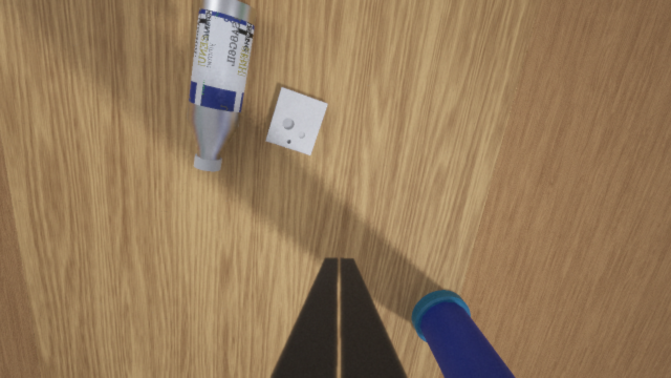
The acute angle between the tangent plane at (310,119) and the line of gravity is 90 deg.
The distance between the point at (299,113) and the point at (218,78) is 3.9 inches.
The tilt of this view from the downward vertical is 19 deg.
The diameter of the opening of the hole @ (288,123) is 0.6 inches.
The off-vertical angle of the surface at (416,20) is 90 deg.
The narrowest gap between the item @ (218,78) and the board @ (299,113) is 1.4 inches.
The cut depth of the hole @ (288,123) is 0.3 inches.
